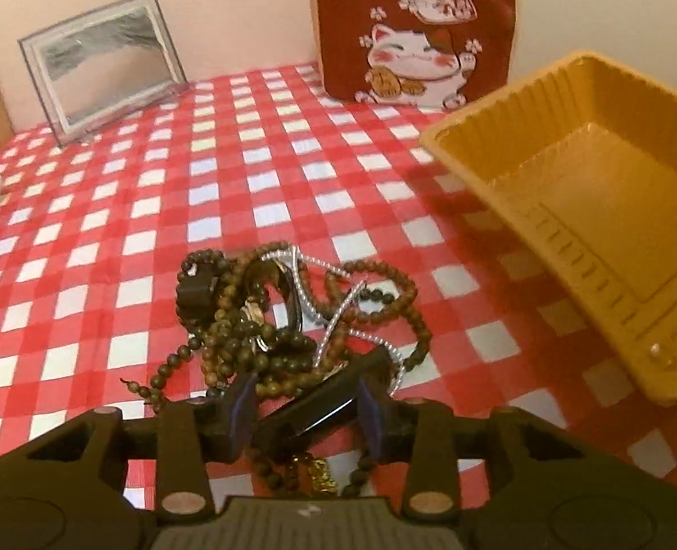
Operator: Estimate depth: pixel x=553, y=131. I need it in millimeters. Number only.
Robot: 331
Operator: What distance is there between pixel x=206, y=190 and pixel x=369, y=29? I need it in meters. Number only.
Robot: 0.265
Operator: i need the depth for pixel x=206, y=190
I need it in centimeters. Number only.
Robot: 35.9
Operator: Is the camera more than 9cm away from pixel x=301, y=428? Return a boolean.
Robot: true
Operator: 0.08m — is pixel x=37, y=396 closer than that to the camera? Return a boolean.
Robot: false
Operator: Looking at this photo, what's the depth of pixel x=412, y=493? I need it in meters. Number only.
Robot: 0.063
